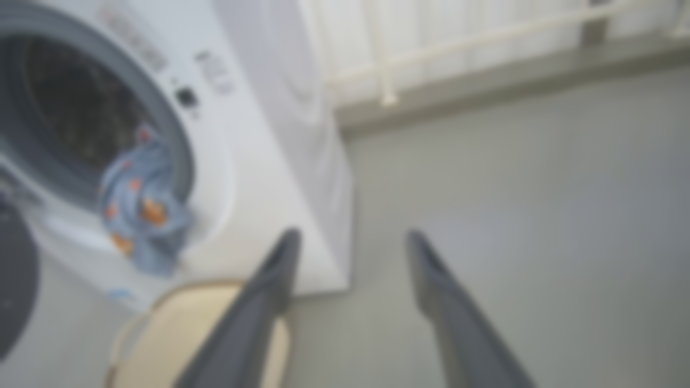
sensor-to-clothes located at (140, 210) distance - 15.9 in
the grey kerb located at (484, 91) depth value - 34.5 in
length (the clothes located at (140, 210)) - 9.0 in
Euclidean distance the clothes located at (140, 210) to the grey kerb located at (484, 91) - 39.1 in
